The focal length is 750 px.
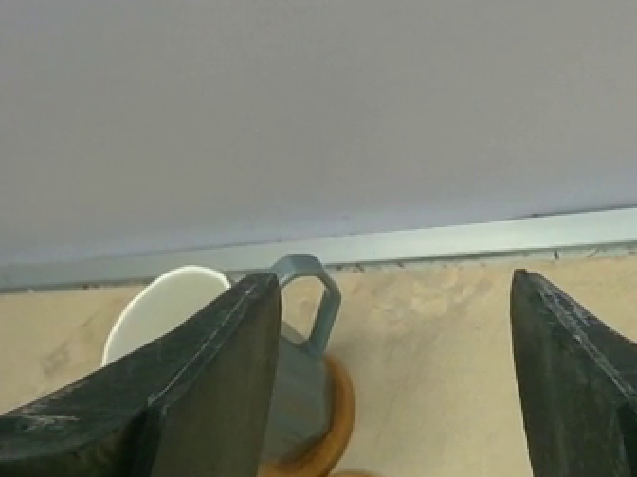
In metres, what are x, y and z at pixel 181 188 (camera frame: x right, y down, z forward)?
(-0.093, -0.035, 0.524)

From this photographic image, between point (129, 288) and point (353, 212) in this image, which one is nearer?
point (353, 212)

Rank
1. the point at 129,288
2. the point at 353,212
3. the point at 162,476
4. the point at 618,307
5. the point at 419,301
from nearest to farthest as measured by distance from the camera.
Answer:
1. the point at 162,476
2. the point at 618,307
3. the point at 419,301
4. the point at 353,212
5. the point at 129,288

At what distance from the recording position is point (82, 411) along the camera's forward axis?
82 mm

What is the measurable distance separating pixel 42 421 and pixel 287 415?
31.4 cm

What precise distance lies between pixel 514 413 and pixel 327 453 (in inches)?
4.28

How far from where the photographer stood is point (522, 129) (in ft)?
1.249

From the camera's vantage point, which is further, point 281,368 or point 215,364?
point 281,368

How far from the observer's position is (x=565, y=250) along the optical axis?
41.7cm

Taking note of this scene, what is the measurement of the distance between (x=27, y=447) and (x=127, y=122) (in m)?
0.414

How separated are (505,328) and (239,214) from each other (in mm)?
218

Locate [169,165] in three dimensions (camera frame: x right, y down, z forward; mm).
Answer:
(-96, -48, 499)

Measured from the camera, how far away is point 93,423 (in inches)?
3.06

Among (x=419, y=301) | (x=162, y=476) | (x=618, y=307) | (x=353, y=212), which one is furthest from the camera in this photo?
(x=353, y=212)

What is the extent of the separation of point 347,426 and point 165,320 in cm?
11.9

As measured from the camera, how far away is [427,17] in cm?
32.4

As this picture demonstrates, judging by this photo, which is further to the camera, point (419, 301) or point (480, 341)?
point (419, 301)

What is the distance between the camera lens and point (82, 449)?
65 millimetres

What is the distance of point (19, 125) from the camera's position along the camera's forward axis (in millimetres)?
494

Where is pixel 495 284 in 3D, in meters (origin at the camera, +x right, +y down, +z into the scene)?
(0.102, 0.027, 0.422)

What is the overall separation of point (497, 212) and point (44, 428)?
409 mm

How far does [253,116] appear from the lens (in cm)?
42.6

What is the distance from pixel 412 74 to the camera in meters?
0.361
